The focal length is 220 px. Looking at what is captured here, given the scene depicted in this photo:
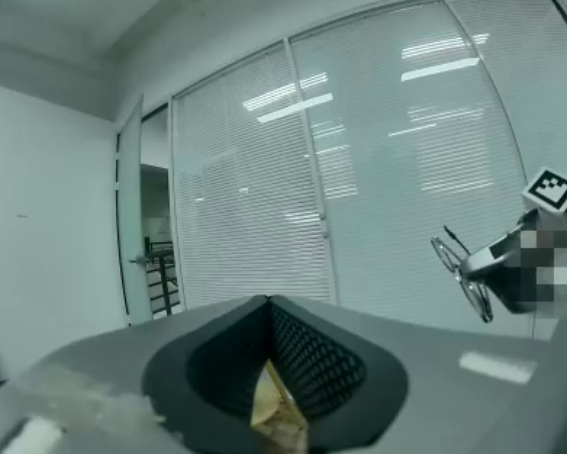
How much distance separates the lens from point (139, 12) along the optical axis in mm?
1253

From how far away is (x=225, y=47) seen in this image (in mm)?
1276

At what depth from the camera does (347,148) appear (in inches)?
45.29

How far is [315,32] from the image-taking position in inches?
42.12

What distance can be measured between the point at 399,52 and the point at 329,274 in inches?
52.95

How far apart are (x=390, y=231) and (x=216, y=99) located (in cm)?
147.0

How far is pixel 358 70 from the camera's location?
104.5 cm

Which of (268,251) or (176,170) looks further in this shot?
(176,170)

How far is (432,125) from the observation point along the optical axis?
97.4 centimetres

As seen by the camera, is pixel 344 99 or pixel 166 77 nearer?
pixel 344 99

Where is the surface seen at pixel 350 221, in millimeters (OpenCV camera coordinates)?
(366, -25, 1202)

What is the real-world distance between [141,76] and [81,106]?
79.8cm

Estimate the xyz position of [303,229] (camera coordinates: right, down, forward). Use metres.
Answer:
(0.119, 0.018, 1.290)

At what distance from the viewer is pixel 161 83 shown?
154.0cm

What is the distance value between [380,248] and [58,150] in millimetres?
2812

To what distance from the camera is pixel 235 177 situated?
4.614 ft

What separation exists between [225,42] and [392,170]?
1.530 metres

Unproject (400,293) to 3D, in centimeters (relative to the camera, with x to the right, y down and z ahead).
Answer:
(63.5, 37.7, 115.1)

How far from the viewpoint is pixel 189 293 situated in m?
1.642

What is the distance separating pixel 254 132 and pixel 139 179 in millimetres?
896

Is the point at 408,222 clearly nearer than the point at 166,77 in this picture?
Yes
